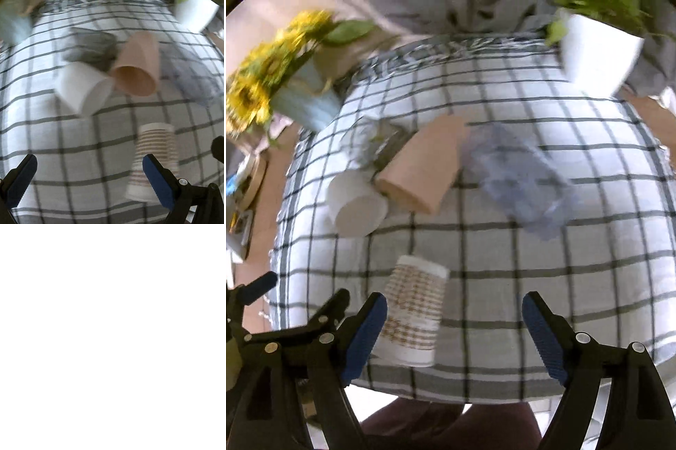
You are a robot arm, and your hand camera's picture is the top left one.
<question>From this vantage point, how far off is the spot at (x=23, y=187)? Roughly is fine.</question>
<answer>about 6 cm</answer>
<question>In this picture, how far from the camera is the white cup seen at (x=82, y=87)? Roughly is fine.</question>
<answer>about 15 cm</answer>
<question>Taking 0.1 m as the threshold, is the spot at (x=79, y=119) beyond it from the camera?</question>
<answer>yes</answer>
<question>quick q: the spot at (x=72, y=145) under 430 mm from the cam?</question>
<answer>yes</answer>
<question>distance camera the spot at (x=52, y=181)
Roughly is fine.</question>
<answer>about 17 cm</answer>
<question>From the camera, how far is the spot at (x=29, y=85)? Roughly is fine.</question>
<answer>about 22 cm</answer>
